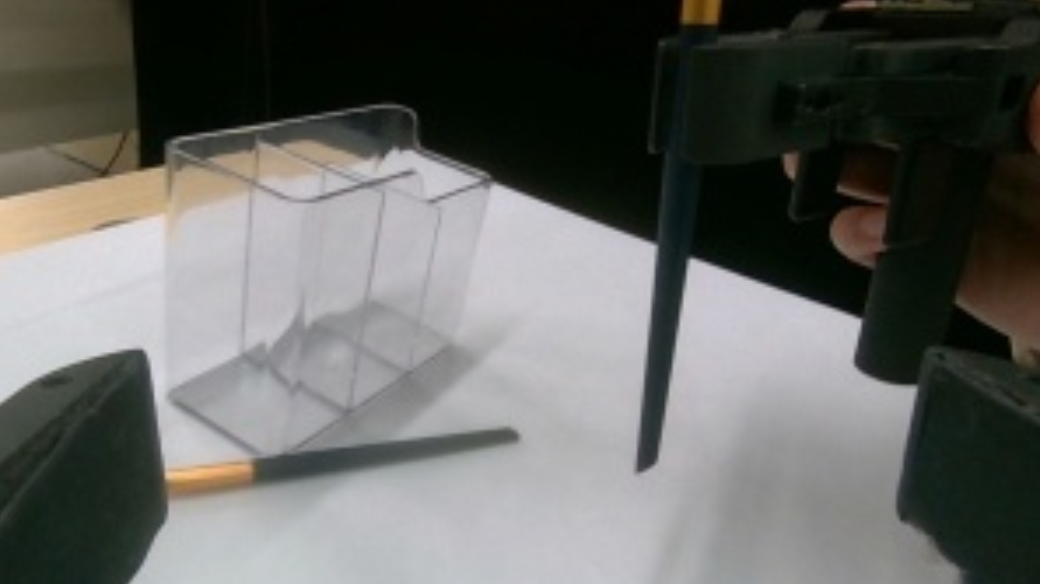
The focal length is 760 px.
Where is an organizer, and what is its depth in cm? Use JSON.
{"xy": [323, 215], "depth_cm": 22.4}
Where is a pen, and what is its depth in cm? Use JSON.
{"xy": [670, 281], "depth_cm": 17.6}
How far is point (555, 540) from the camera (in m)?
0.262
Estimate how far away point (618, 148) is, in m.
0.973
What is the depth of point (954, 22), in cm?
18.8
